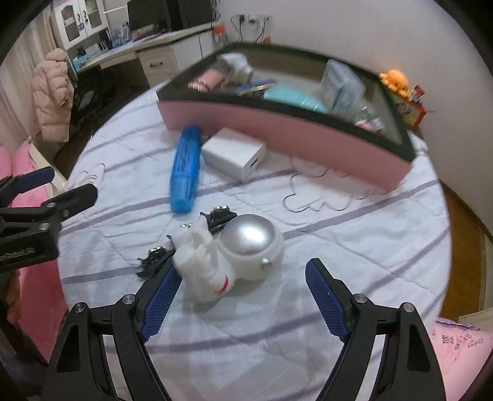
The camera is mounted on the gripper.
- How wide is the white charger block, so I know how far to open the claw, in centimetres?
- I'd estimate 5.4 centimeters.
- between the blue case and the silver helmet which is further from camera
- the blue case
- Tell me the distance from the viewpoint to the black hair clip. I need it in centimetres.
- It's 14.7 centimeters away.
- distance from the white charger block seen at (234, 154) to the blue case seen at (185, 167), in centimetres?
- Straight line: 4.6 centimeters.
